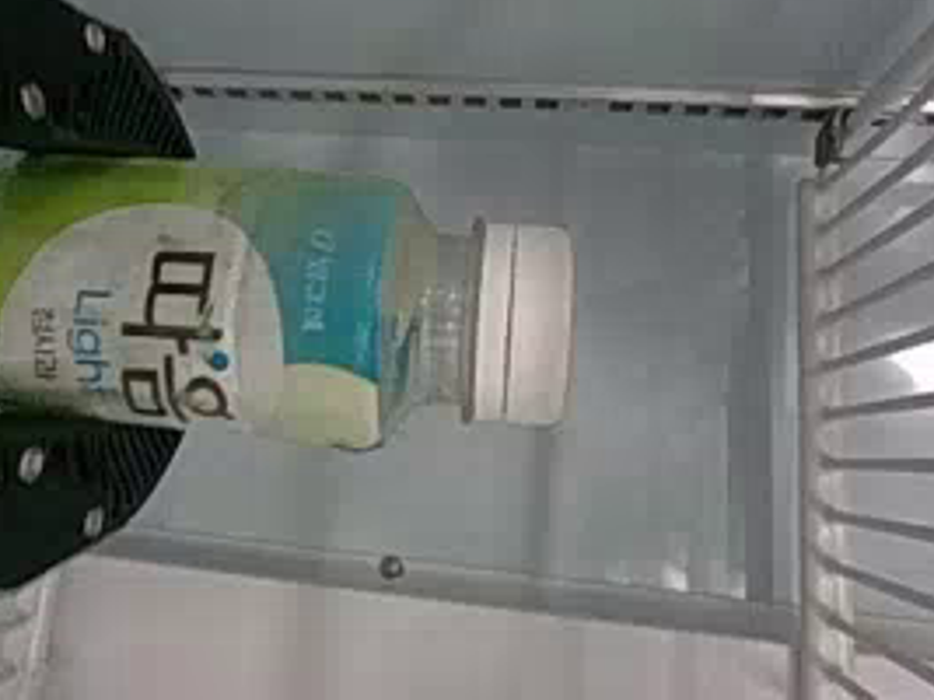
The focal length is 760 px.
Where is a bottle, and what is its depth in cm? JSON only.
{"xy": [162, 292], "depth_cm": 13.4}
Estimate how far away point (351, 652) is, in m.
0.278
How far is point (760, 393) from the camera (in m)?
0.298
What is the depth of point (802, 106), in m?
0.273
